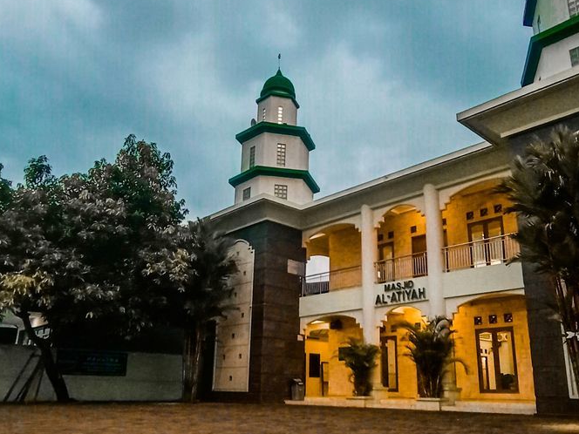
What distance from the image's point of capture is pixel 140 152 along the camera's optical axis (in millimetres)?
17288

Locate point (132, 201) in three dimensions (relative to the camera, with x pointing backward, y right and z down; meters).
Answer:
(-16.55, -5.14, -0.45)

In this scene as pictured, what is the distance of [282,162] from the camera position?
22688mm

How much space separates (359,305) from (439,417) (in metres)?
6.14

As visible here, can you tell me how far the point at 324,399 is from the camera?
1663cm

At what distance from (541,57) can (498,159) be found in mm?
3398

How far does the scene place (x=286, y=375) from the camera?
687 inches

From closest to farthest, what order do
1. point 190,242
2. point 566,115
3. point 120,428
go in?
point 120,428 < point 566,115 < point 190,242

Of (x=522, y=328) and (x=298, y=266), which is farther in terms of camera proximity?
(x=298, y=266)

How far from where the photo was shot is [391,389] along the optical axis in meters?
18.4

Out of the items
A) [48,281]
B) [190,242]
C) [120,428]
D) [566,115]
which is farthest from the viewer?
[190,242]

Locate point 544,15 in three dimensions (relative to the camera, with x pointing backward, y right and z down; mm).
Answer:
(-14854, 7891, -6173)

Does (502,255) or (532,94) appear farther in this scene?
(502,255)

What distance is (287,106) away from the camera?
77.2 ft

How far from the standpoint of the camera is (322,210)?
1891 centimetres

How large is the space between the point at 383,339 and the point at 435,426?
34.0ft

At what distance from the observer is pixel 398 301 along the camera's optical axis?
1549cm

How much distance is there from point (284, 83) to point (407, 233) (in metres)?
10.0

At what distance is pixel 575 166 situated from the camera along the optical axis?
8.41m

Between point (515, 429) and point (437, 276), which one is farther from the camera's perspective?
point (437, 276)

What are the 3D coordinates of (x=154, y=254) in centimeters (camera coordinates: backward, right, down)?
(-1560, -420, 124)

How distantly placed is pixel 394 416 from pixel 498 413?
2.71 metres

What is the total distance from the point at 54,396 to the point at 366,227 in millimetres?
12271
